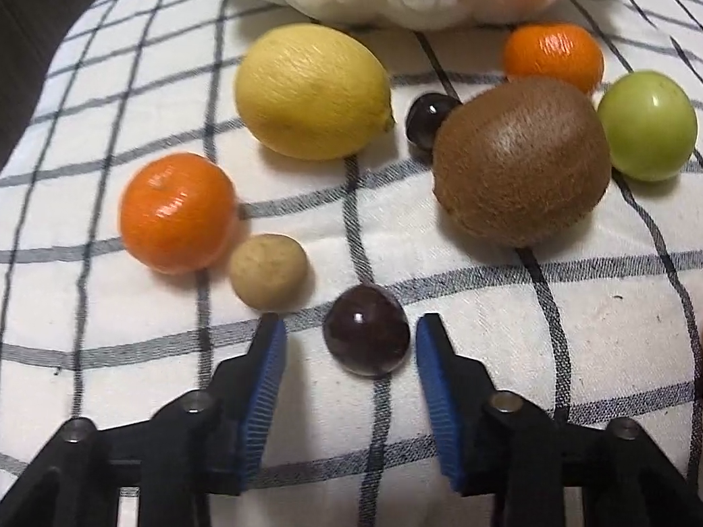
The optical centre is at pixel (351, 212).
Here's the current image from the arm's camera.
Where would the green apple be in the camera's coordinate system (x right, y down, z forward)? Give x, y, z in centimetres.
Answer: (11.8, -3.9, 12.9)
